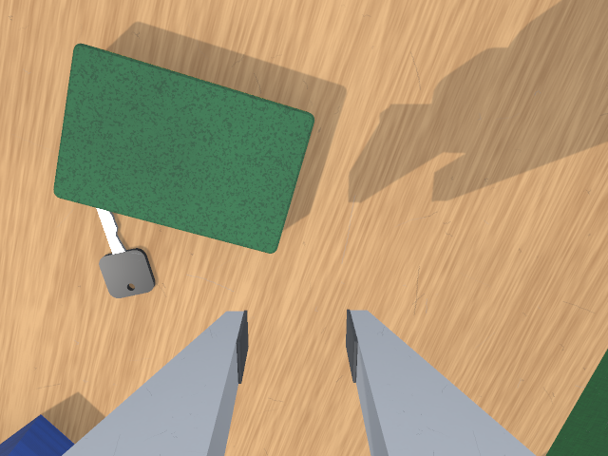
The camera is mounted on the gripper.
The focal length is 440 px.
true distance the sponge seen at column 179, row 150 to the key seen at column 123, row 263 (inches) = 3
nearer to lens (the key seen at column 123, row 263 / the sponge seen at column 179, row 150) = sponge
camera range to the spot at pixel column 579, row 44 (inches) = 8
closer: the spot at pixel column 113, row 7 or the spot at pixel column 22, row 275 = spot at pixel column 113, row 7
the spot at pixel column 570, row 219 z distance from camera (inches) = 9
